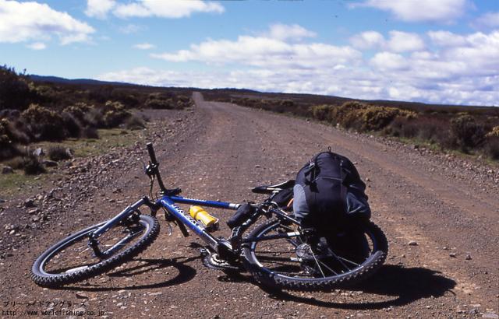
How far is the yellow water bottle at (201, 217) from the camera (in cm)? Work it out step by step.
Edge pixels: (189, 207), (217, 227)
Real size: about 31.6 cm
Apparent size = sqrt((217 - 189)^2 + (227 - 207)^2) = 34 px
Focal length: about 510 px
Distance = focal length * real size / apparent size = 510 * 31.6 / 34 = 474.0 cm
